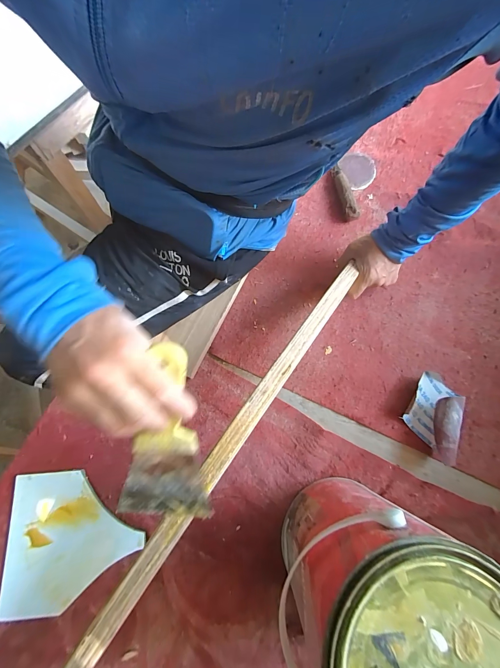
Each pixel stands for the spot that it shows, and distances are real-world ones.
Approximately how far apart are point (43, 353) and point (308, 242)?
0.490 m

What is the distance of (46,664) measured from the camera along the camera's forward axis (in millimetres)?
399

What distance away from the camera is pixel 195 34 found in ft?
0.431

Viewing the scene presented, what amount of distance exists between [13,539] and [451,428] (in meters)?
0.674

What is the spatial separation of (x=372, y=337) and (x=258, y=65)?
467mm

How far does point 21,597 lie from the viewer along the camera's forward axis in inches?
16.21

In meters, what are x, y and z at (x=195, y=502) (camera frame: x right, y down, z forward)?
(-0.059, 0.185, 0.319)

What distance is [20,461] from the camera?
460mm

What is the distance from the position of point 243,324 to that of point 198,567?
38.5 centimetres

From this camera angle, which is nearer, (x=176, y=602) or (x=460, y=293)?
(x=176, y=602)

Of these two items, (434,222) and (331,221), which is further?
(331,221)

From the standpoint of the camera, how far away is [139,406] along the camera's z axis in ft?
0.747

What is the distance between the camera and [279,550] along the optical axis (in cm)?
43.8

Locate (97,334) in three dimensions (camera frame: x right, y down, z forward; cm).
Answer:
(-11.8, 0.1, 22.5)

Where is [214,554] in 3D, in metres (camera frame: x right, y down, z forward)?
(-0.054, 0.331, 0.437)

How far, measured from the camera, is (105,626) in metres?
0.305

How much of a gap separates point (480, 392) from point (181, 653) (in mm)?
611

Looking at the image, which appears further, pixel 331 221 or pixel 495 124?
pixel 331 221

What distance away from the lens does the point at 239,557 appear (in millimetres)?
440

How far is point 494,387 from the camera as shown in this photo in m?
0.509

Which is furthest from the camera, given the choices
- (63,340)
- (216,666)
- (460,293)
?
(460,293)

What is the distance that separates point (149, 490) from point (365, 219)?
0.601 m

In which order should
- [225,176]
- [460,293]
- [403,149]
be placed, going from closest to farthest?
[225,176] → [460,293] → [403,149]
